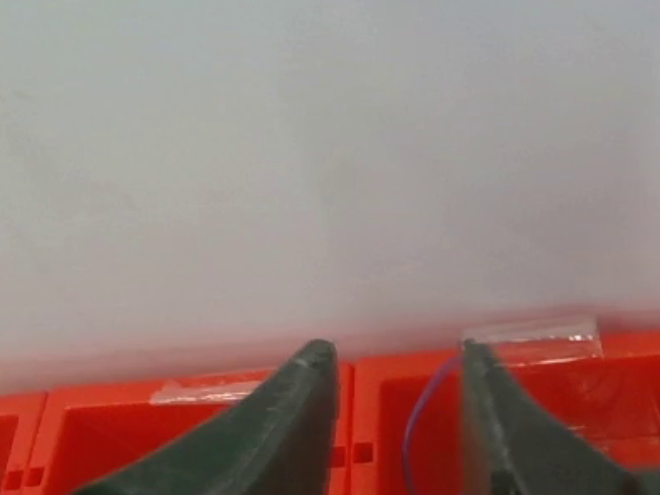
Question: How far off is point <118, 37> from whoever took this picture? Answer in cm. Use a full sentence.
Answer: Along the camera's viewing axis, point <118, 37> is 16.2 centimeters out.

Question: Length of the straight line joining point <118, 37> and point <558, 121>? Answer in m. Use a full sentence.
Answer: Measured point to point, point <118, 37> and point <558, 121> are 0.100 meters apart.

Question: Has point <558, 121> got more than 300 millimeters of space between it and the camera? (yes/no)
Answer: no

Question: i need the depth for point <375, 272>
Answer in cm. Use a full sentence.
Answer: Looking through the camera, point <375, 272> is about 22.6 centimeters away.

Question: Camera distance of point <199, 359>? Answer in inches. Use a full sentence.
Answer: The estimated depth of point <199, 359> from the camera is 11.4 inches.

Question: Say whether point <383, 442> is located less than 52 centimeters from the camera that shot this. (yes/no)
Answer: yes

